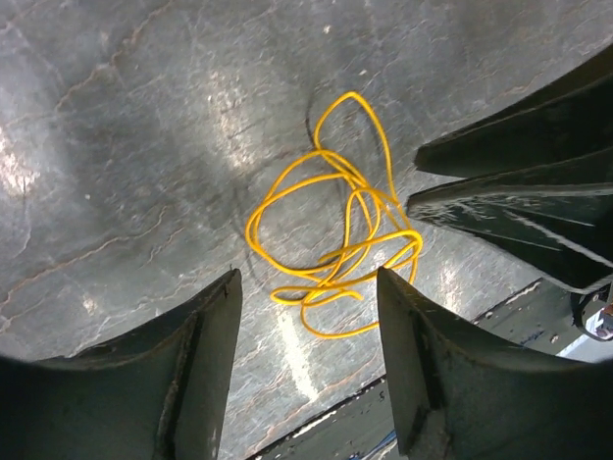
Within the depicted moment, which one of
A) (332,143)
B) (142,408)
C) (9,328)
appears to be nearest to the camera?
(142,408)

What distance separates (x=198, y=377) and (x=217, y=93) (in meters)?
0.11

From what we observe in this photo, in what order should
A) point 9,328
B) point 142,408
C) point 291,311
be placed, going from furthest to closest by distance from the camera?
point 291,311, point 9,328, point 142,408

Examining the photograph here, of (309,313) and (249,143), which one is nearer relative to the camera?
(249,143)

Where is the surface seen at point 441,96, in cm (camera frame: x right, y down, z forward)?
(7.2, -7.1, 20.4)

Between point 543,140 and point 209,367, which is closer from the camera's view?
point 209,367

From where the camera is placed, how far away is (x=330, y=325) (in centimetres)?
22.4

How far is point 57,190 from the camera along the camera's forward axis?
0.14 meters

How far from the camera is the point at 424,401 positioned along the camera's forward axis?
0.09 meters

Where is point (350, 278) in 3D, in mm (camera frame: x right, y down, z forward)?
(25, 27, 218)

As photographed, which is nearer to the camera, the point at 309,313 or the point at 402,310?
the point at 402,310

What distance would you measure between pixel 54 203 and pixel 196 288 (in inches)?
2.60

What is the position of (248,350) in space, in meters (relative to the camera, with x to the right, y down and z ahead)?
(-0.030, 0.063, 0.202)

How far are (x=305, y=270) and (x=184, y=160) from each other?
0.269 feet

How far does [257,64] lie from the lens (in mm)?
154

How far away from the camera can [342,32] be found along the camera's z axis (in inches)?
6.52

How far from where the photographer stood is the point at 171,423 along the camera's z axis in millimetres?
75

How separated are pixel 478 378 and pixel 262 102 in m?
0.13

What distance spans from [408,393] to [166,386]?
0.204 feet

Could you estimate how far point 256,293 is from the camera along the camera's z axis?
192mm

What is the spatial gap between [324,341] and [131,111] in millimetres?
157

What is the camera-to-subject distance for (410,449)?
10.0cm

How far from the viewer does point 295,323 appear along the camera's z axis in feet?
0.69
